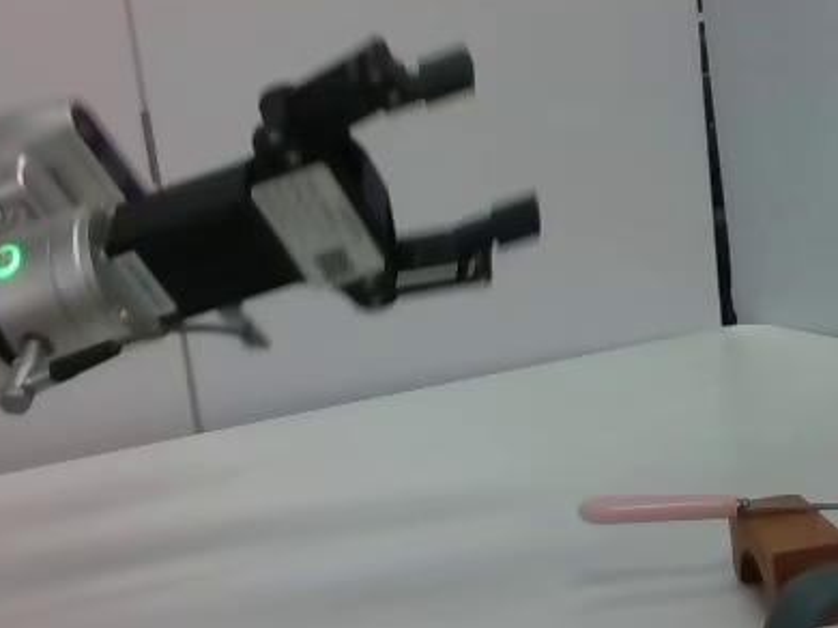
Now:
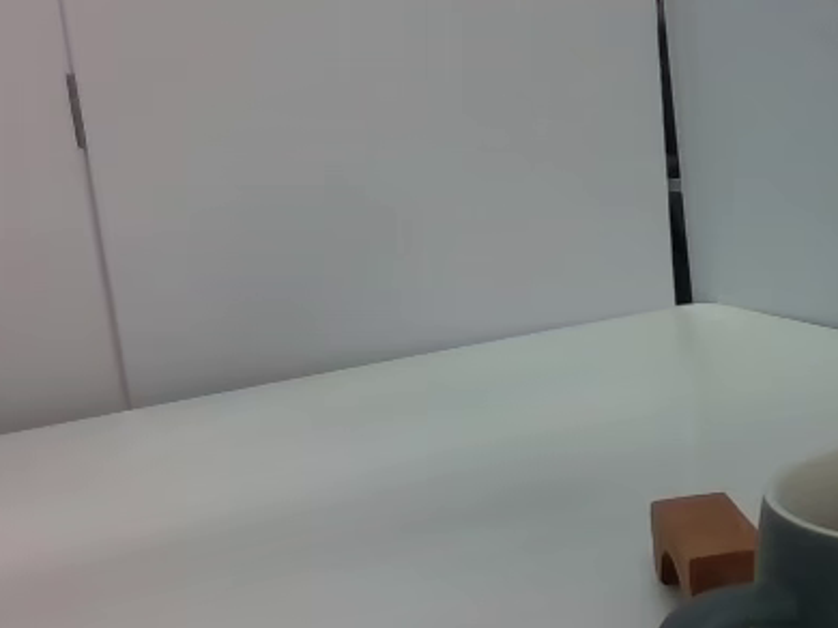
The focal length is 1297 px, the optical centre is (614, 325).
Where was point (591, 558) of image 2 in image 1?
[670, 560]
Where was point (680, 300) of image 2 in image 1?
[725, 321]
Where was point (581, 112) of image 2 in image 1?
[628, 141]
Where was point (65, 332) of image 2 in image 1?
[140, 360]
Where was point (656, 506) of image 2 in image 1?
[733, 508]
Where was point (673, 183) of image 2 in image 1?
[718, 213]
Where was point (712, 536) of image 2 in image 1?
[792, 533]
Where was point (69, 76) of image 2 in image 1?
[143, 113]
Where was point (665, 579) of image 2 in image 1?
[744, 577]
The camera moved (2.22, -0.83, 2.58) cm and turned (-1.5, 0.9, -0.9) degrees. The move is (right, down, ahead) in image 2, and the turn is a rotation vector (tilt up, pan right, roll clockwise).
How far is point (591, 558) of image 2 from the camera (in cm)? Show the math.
In image 1: (670, 560)
Lens distortion: small
Corrected for the turn = (670, 560) rotated by (1.5, -0.9, 0.9) degrees = (646, 526)
Shift in x = 646 - 591 = 55 px
Pixels from centre = 646 - 614 = 32 px
Depth = (focal length * move right - pixels from centre * move ahead) / shift = (1297 * 2.22 - 32 * 2.58) / 55 = (2879.34 - 82.56) / 55 = 2796.78 / 55 = 50.9 cm
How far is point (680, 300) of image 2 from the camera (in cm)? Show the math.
In image 1: (725, 321)
Lens distortion: small
Corrected for the turn = (725, 321) rotated by (1.5, -0.9, 0.9) degrees = (705, 289)
Shift in x = 705 - 680 = 25 px
Pixels from centre = 705 - 614 = 91 px
Depth = (focal length * move right - pixels from centre * move ahead) / shift = (1297 * 2.22 - 91 * 2.58) / 25 = (2879.34 - 234.78) / 25 = 2644.56 / 25 = 105.8 cm
